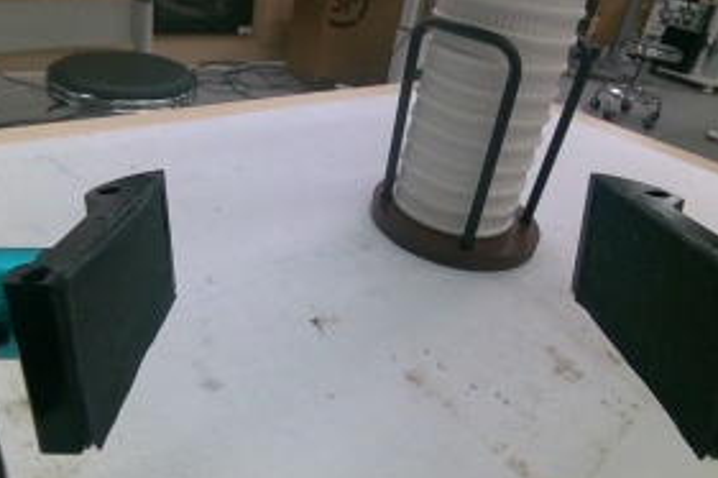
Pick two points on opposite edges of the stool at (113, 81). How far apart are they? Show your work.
Physical size ≈ 29.6 cm
Opposite edges: (47, 81), (195, 81)
Size in the image = 195 - 47 = 148 px
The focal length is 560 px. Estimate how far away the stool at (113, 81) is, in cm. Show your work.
Distance = focal length × physical size / size in the image = 560 × 29.6 / 148 = 112.0 cm
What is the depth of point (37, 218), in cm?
29.7
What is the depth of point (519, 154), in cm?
30.7
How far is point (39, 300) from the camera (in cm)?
6.5
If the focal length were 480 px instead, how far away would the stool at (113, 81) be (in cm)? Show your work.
Distance = focal length × physical size / size in the image = 480 × 29.6 / 148 = 96.0 cm
